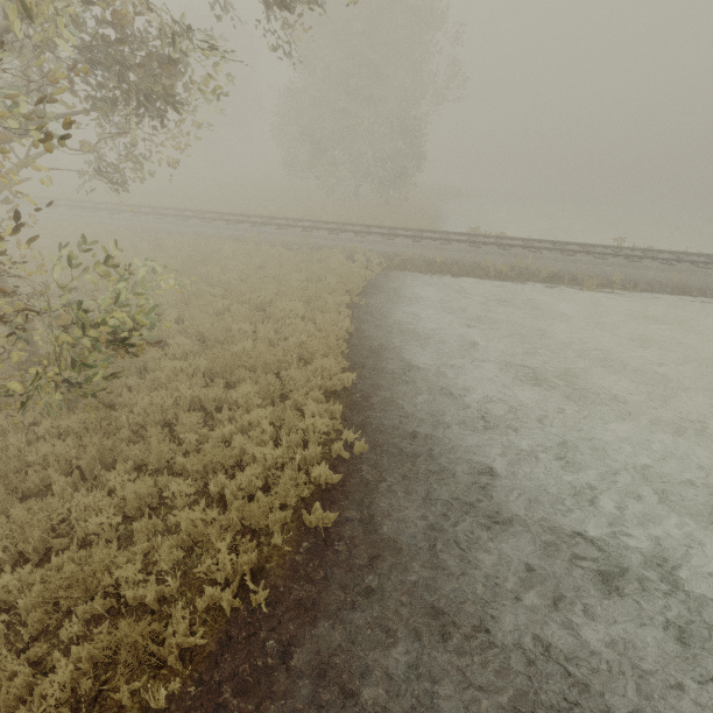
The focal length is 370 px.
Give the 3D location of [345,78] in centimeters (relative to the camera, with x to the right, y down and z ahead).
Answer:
(-64, -1573, 2085)

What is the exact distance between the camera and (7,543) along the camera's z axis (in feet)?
16.1

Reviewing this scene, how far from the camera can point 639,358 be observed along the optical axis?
1139cm

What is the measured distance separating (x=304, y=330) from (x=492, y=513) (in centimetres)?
653

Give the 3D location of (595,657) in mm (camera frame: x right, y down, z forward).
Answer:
(2893, 3638, 4565)

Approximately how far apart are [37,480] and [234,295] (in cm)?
730

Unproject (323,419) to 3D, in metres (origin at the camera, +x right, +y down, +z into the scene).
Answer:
(-0.63, 1.18, 7.03)

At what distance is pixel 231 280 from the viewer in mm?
13575

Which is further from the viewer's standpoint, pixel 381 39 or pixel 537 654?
pixel 381 39

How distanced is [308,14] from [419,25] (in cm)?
642

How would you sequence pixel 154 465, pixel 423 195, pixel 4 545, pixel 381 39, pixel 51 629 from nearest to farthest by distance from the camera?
pixel 51 629
pixel 4 545
pixel 154 465
pixel 381 39
pixel 423 195

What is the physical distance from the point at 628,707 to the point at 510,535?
6.89 ft

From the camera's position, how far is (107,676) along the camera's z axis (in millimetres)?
4101

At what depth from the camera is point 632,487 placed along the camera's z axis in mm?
6902

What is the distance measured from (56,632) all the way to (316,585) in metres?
3.05

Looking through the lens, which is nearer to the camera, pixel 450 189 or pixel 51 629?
pixel 51 629

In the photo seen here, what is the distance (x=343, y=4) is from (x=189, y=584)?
2761 centimetres

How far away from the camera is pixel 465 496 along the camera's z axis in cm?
642

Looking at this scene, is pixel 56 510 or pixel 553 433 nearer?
pixel 56 510

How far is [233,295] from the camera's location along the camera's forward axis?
11.9m

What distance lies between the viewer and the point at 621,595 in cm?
521

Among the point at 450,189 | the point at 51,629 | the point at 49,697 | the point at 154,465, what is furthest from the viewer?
the point at 450,189
